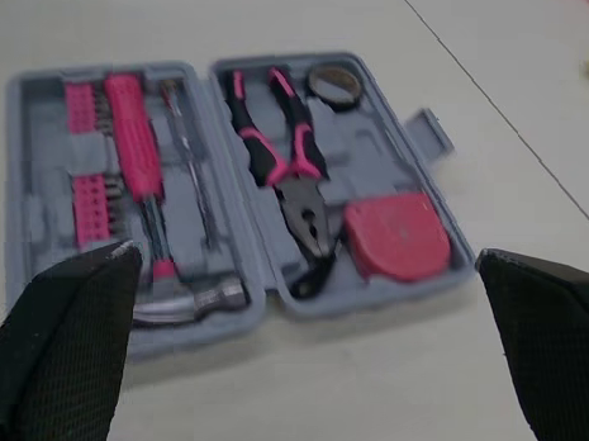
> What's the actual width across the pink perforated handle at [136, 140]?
2.2 cm
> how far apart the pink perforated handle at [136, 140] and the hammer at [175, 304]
10.9 cm
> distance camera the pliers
30.6 cm
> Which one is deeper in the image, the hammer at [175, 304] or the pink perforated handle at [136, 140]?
the pink perforated handle
